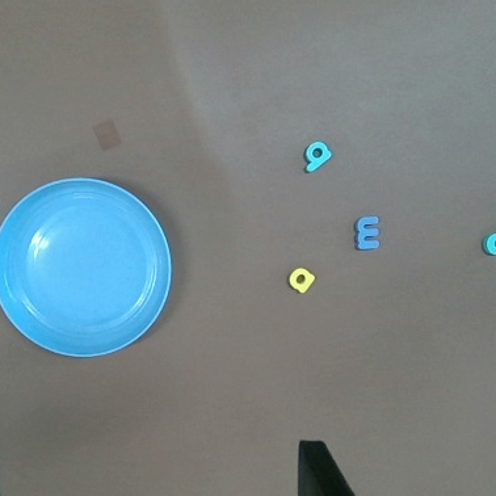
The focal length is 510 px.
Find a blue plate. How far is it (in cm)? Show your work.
Pixel: (80, 253)
Edge pixels: (82, 179), (82, 356)
Span in the image = 356 - 179 = 177 px
Physical span ≈ 19.8 cm
Distance = focal length * physical span / span in the image = 510 * 19.8 / 177 = 57.1 cm
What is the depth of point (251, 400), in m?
0.60
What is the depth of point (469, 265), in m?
0.58
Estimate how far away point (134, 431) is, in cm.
60.3
